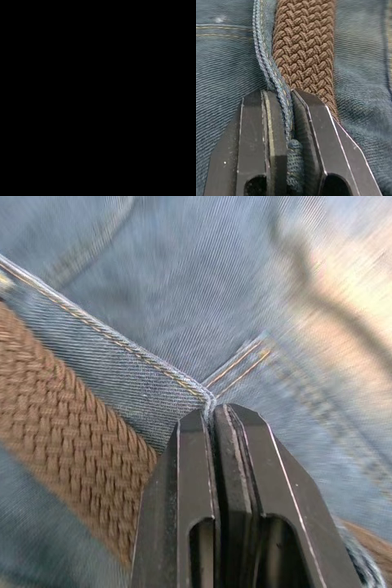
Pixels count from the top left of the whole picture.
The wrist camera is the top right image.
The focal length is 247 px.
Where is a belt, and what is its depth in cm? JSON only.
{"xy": [306, 32], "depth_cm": 10.8}
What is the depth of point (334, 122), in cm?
6.8
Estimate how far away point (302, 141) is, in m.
0.069
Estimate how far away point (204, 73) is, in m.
0.108
